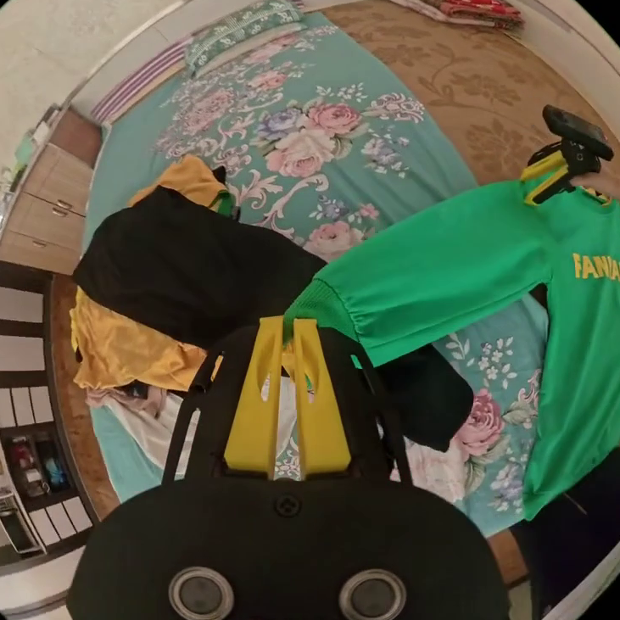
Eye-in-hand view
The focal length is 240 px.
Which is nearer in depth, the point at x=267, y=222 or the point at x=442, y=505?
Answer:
point at x=442, y=505
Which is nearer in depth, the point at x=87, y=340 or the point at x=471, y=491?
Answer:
point at x=471, y=491
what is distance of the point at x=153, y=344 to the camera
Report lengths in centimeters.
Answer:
45.8
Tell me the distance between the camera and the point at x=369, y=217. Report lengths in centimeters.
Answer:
43.4
